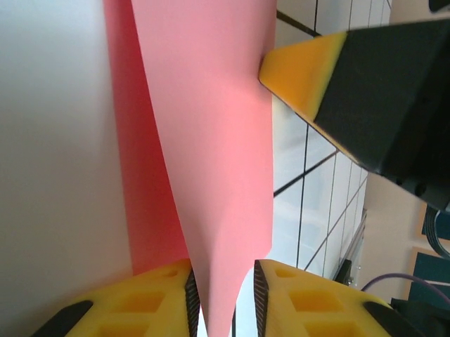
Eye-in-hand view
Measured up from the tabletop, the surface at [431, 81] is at 0.069 m.
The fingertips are 0.022 m off the tabletop.
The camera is 0.068 m above the tabletop.
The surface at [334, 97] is 0.039 m above the tabletop.
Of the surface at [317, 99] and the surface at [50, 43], the surface at [317, 99] is higher.
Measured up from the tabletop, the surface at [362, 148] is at 0.051 m.
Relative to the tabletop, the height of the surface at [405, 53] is 0.060 m.
